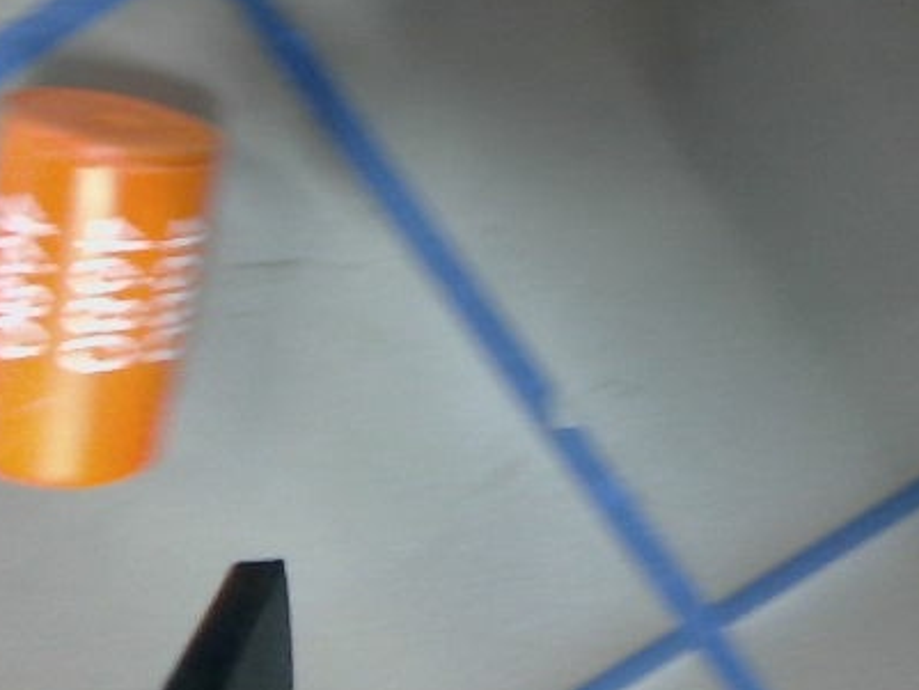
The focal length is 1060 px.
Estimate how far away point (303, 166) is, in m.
0.27
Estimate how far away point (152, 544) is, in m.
0.29
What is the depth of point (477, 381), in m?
0.29
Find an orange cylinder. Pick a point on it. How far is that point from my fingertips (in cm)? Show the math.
Where the fingertips would meet: at (604, 578), depth ≈ 16.0 cm
Orange cylinder: at (95, 225), depth ≈ 22.7 cm
Forward = object depth − fingertip depth = 22.7 − 16.0 = 6.7 cm
Right of the fingertips ≈ -10.4 cm
Down from the fingertips ≈ -5.1 cm
Straight-line distance = √(forward² + right² + down²) = √(6.7² + (-10.4)² + (-5.1)²) = 13.4 cm
